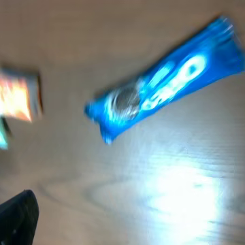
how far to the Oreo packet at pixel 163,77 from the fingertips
7.5 in
